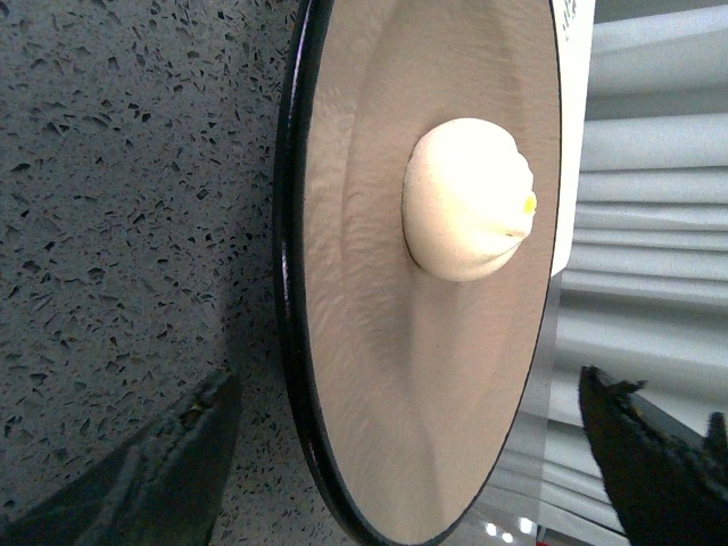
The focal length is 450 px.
How far am I from the beige plate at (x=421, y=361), measured at the fingertips (centimetres)?
8.6
